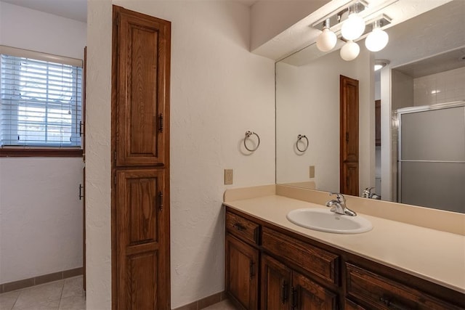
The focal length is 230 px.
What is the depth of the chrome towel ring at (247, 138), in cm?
201.2
